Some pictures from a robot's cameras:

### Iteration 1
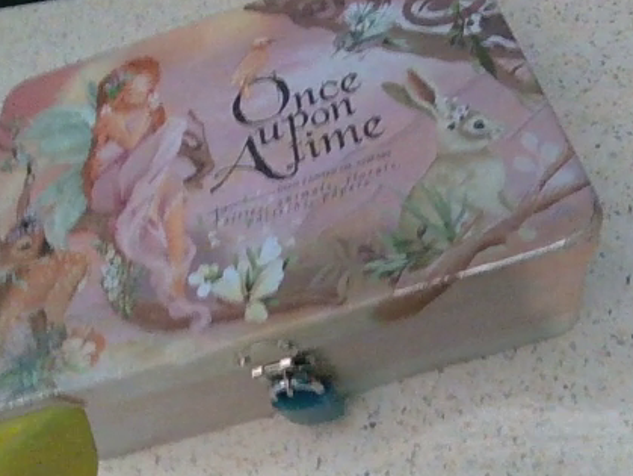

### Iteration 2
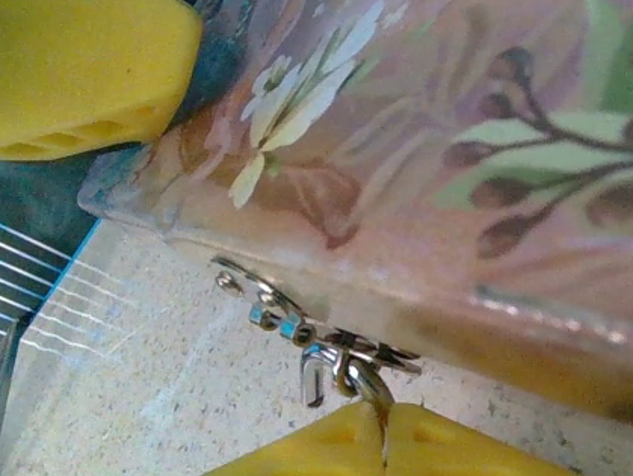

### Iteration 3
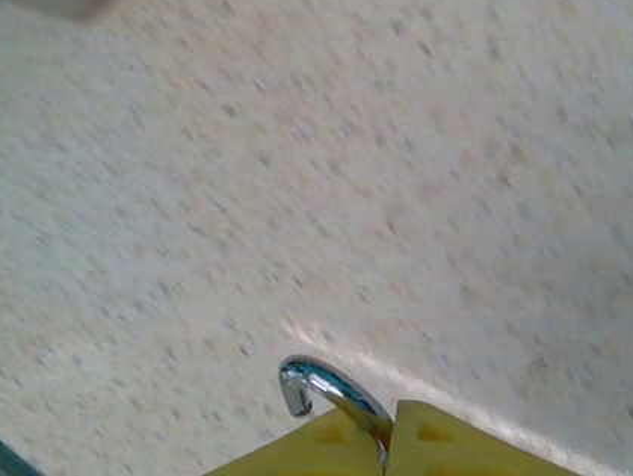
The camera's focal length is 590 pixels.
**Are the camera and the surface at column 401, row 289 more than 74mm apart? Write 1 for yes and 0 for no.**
1

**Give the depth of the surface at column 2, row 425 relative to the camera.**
312mm.

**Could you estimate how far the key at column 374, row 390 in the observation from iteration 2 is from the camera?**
94mm.

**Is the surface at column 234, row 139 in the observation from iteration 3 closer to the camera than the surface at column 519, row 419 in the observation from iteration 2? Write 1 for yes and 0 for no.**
0

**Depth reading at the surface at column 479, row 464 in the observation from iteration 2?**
71mm.

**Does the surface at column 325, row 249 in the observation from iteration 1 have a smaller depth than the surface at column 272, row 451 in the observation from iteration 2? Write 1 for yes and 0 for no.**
0

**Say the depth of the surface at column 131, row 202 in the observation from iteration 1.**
248mm.

